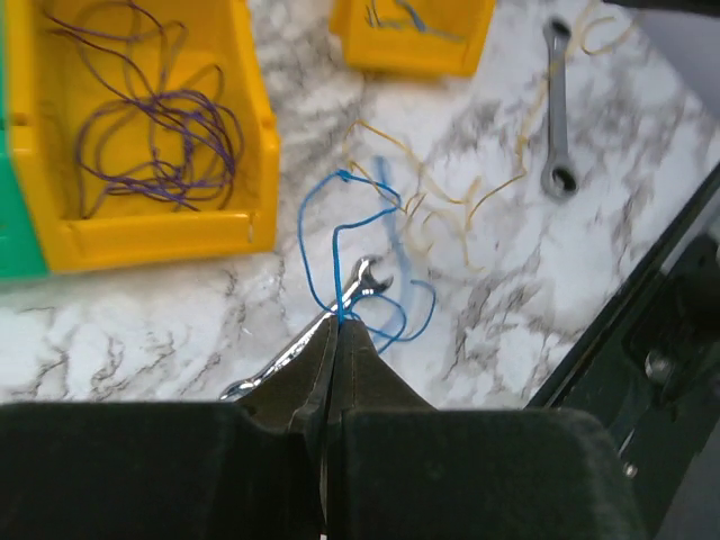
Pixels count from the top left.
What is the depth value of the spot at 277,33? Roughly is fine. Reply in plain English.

Looks like 360 millimetres.

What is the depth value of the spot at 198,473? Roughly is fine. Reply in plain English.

Looks like 31 millimetres.

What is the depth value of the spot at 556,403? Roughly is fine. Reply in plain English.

Looks like 349 millimetres.

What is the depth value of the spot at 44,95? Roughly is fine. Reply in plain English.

Looks like 223 millimetres.

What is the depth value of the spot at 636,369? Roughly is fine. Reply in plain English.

Looks like 387 millimetres.

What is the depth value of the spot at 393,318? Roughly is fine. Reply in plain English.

Looks like 320 millimetres.

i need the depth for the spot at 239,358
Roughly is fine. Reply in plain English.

Depth: 276 millimetres.

